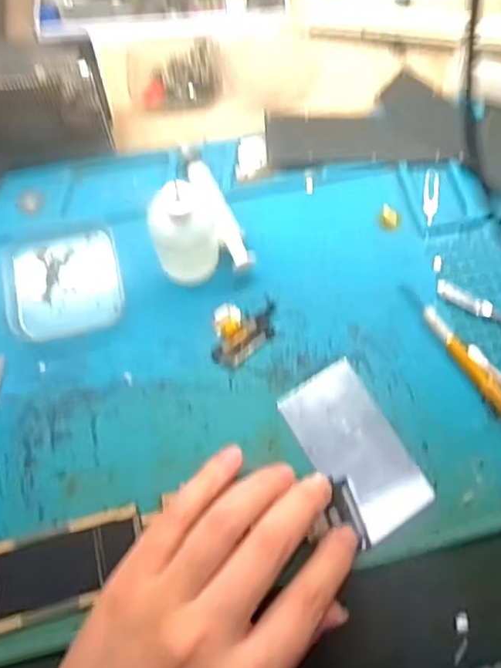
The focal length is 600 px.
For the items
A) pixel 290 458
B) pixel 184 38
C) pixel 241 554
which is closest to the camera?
pixel 241 554

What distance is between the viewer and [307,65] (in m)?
0.375

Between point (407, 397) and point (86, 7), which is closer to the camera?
point (407, 397)

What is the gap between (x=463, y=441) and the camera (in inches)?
13.14

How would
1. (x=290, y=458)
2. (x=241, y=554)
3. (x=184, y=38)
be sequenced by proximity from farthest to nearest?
(x=184, y=38)
(x=290, y=458)
(x=241, y=554)

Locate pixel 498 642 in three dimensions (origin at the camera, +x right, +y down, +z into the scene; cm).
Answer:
(11.6, 14.0, 31.6)

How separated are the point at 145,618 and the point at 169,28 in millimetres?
342

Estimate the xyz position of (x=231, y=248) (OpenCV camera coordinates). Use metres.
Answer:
(-0.011, -0.050, 0.340)

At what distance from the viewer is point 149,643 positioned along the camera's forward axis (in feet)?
0.879

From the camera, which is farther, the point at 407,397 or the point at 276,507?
the point at 407,397

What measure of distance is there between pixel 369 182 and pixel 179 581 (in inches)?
9.32

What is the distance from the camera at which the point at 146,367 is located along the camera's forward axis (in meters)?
0.338

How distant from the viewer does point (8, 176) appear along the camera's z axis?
356 mm

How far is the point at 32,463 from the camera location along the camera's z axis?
1.068 feet

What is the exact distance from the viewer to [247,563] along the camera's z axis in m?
0.272

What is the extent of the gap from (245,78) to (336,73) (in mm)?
62

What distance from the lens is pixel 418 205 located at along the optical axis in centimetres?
36.0

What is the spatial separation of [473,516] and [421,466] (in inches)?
1.31

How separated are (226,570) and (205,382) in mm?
98

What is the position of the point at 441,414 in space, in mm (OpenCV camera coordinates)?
(102, 40, 336)

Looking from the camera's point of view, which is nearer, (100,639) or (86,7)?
(100,639)

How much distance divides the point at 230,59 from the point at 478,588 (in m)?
0.328

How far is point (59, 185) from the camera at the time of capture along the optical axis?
35.5 cm
